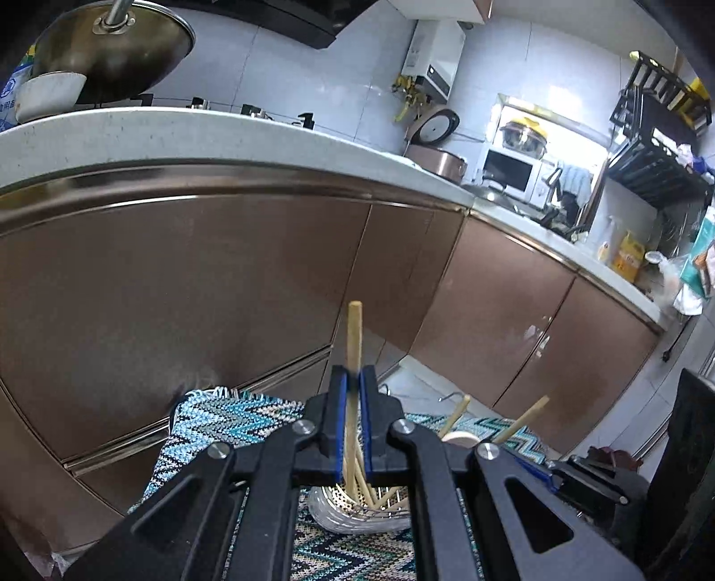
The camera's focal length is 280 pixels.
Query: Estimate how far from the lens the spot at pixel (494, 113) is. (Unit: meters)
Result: 1.123 meters
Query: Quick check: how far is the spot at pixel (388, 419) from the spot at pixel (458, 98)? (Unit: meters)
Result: 1.727 meters
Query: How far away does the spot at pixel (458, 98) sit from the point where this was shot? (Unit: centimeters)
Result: 117.5 centimeters
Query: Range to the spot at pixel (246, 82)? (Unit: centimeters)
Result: 57.8 centimeters
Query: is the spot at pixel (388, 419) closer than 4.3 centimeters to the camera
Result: No
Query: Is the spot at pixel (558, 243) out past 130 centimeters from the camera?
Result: No
